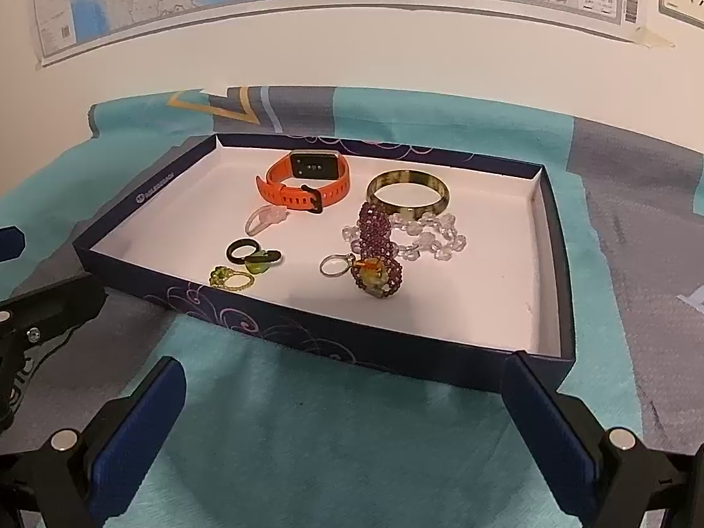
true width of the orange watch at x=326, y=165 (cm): 7.2
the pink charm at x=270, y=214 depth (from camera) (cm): 27.7
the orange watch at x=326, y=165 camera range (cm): 31.0
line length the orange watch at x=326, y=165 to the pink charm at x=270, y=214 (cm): 6.7
